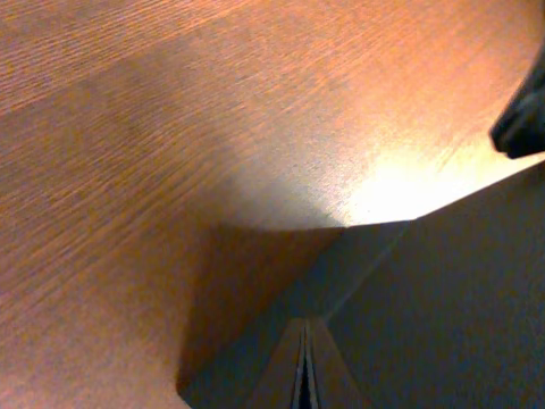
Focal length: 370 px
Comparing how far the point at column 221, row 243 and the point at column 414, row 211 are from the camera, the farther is the point at column 414, row 211.
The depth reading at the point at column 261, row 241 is 12.1 inches.
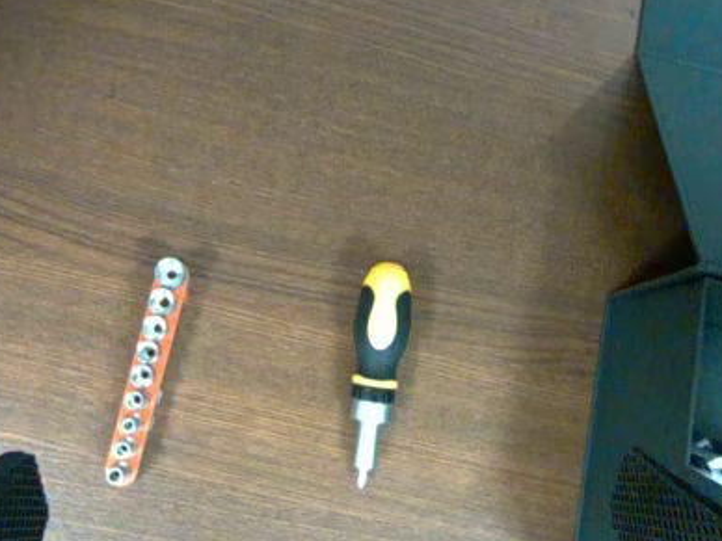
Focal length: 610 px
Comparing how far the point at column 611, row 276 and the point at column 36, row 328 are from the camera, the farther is the point at column 611, row 276.
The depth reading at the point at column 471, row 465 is 13.4 inches.
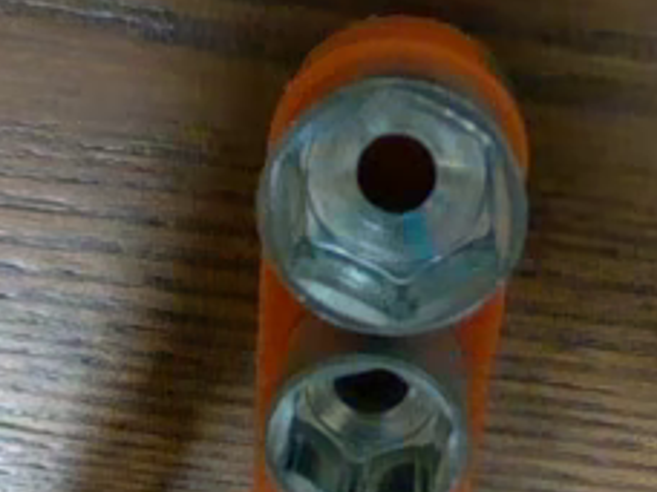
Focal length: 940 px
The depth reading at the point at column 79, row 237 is 3.3 inches.
